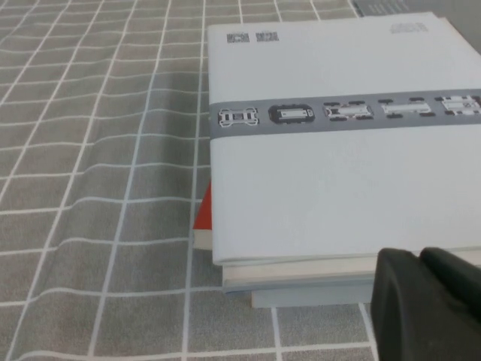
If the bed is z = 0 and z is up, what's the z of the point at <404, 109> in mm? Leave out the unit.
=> 52
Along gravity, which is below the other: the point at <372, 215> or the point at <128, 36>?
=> point at <128, 36>
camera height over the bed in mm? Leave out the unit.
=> 214
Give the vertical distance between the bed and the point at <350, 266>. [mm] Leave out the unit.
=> 46
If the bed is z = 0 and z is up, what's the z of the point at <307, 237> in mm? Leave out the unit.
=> 51
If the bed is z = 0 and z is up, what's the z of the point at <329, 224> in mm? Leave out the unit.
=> 50
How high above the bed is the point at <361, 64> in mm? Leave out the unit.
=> 52
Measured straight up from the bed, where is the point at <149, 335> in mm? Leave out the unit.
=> 0
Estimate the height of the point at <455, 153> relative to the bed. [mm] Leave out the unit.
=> 49
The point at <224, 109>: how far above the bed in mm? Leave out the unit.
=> 55
